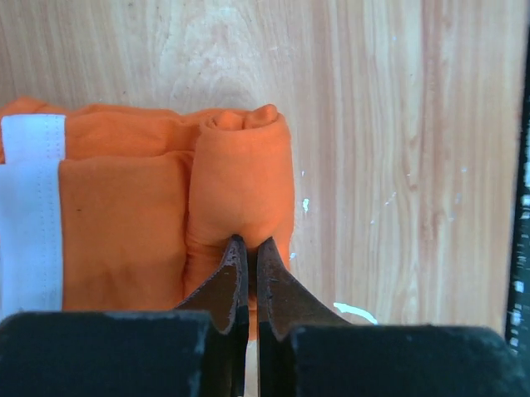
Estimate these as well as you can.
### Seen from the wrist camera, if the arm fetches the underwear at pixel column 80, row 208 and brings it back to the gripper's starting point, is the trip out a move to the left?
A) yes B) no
A)

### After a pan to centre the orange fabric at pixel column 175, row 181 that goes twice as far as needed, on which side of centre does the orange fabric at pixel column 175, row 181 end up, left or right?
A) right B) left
A)

